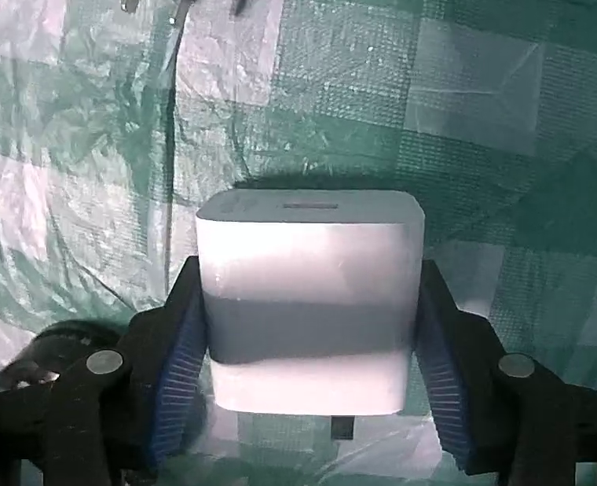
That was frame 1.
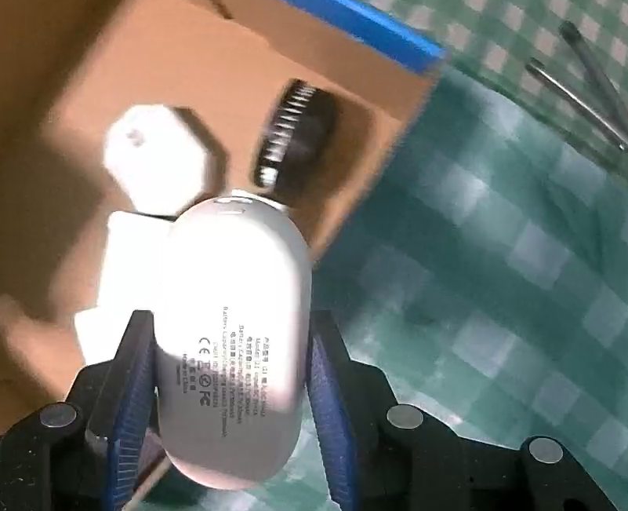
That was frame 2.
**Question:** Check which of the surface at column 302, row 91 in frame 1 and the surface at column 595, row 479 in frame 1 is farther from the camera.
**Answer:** surface at column 595, row 479 in frame 1

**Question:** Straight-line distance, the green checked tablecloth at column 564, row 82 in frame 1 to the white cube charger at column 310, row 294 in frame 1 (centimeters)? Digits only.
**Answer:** 8.2

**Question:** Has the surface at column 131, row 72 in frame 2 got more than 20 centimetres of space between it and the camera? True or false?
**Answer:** true

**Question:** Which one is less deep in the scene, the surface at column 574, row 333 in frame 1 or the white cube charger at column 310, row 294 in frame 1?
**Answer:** white cube charger at column 310, row 294 in frame 1

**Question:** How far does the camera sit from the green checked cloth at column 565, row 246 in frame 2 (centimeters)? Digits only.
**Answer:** 26.9

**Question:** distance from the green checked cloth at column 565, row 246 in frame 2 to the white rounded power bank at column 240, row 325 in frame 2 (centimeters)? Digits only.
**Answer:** 23.9

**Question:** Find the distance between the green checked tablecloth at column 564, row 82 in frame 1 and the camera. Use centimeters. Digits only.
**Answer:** 10.5

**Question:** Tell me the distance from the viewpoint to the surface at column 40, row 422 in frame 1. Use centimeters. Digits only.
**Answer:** 7.1

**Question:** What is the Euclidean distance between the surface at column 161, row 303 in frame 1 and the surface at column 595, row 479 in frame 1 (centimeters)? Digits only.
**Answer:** 17.5

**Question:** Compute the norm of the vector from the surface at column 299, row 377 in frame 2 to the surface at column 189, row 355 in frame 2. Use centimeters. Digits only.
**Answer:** 2.5

